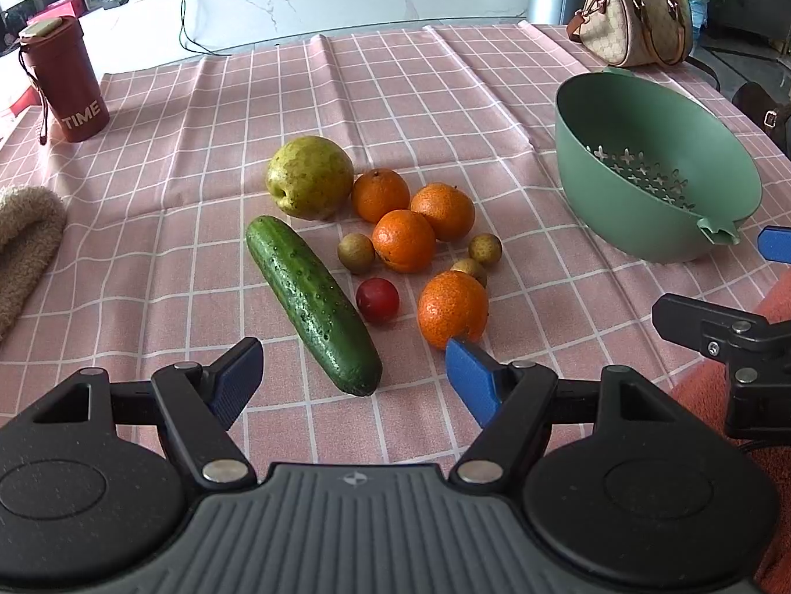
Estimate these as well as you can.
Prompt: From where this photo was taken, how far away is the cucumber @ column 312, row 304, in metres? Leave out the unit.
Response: 0.249

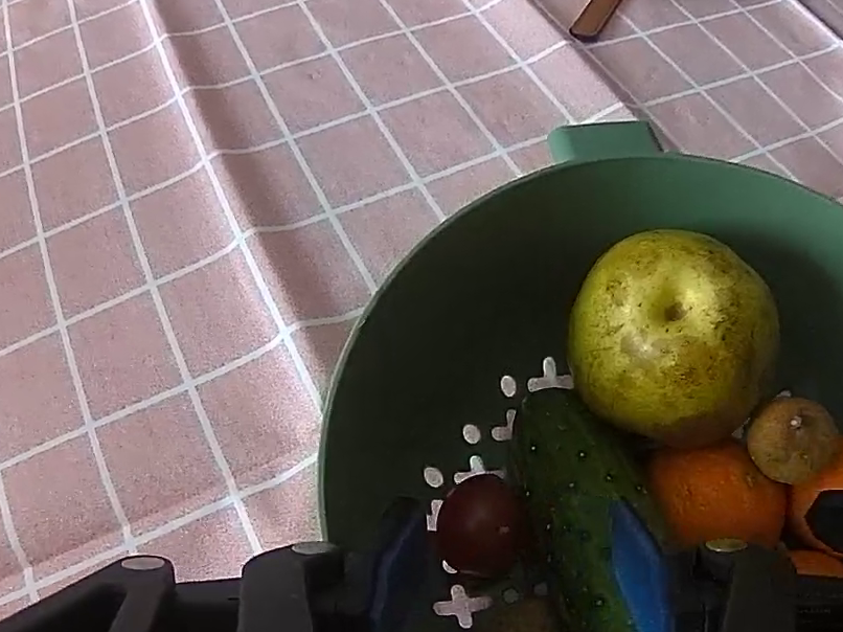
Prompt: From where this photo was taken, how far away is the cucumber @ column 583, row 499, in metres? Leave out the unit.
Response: 0.204

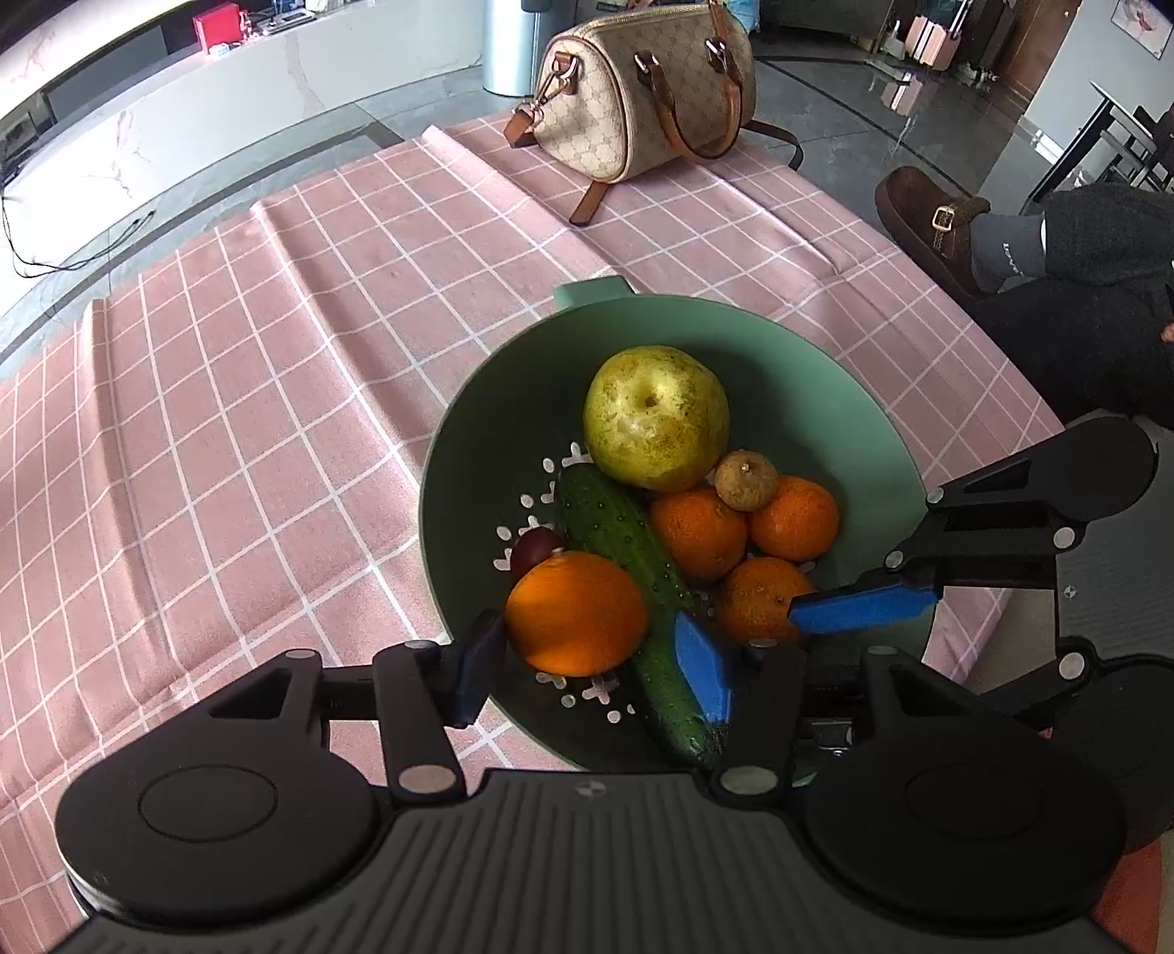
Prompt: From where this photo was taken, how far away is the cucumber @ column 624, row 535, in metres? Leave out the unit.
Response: 0.212

